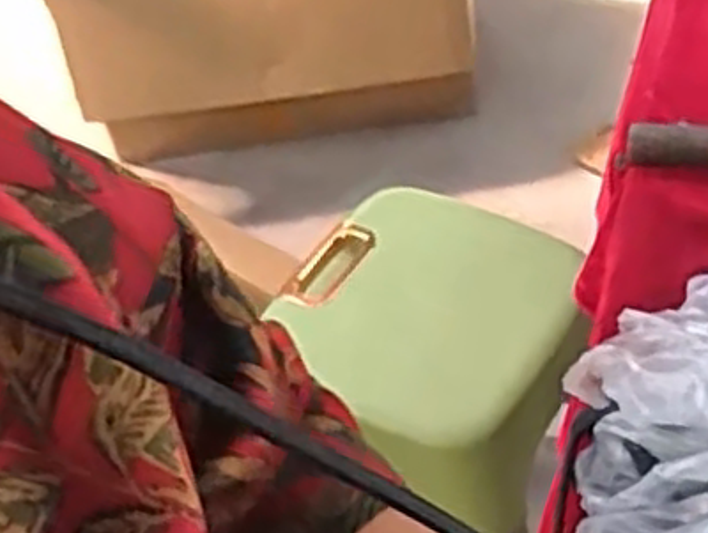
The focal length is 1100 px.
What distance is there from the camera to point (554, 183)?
1.862 meters

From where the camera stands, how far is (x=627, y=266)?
71.3 centimetres

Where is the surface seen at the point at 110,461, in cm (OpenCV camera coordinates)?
(-4.7, 3.8, 22.1)

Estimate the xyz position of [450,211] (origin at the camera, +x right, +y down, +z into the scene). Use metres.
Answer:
(0.104, -0.058, 1.181)

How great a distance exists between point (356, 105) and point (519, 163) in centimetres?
29.4

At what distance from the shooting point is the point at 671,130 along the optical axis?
78.3cm

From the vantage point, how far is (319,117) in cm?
186.6

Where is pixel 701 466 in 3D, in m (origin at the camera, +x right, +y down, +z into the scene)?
(0.166, 0.095, 0.505)

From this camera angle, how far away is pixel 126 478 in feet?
0.722

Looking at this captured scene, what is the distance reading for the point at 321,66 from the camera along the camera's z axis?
1784 millimetres

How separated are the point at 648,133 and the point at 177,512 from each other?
0.632 m

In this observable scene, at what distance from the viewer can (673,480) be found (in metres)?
0.507

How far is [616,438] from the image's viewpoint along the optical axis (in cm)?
55.6

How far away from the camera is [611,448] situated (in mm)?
557
